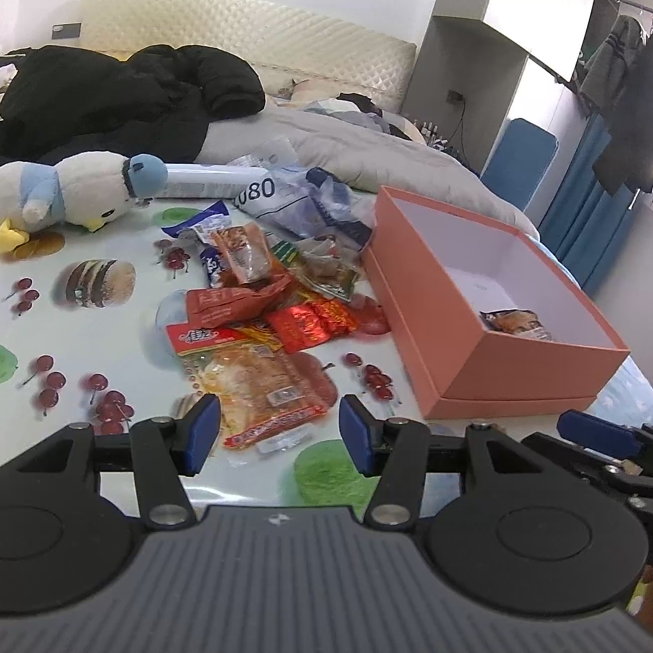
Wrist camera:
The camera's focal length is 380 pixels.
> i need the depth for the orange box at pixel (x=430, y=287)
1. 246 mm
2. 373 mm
2.
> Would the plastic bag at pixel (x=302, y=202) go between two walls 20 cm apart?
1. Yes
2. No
1.
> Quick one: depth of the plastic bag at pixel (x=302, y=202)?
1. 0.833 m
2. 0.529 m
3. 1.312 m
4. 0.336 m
2.
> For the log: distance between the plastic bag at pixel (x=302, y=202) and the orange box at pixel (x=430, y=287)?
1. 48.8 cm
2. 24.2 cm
2.
